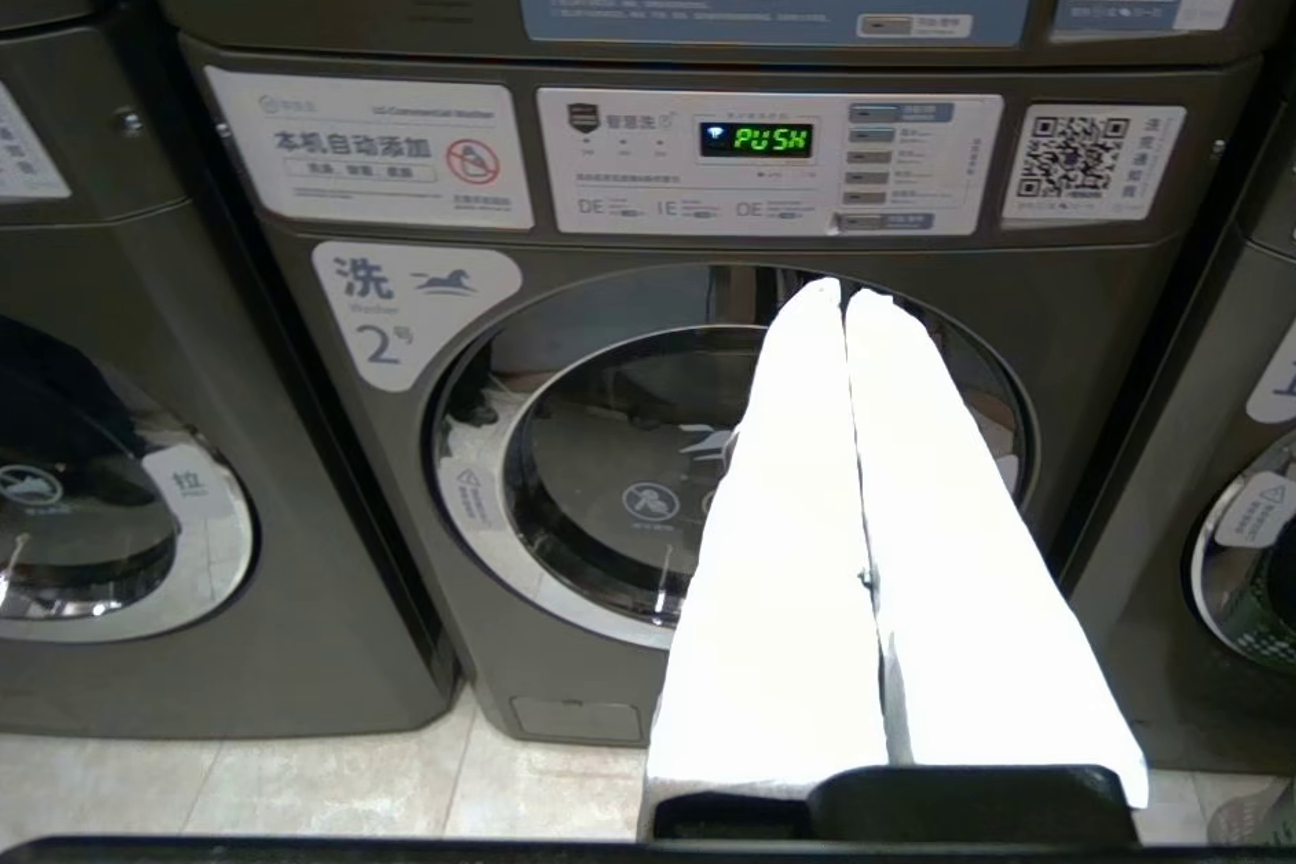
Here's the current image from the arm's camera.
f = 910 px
Edge to edge, the QR code label at column 1093, row 146 spans 0.101 meters.
The 3D distance between the white instruction label at column 365, row 150 and the QR code label at column 1093, row 146 comes to 0.463 meters.
From one end to the other, the white instruction label at column 365, row 150 is roughly 0.185 meters.
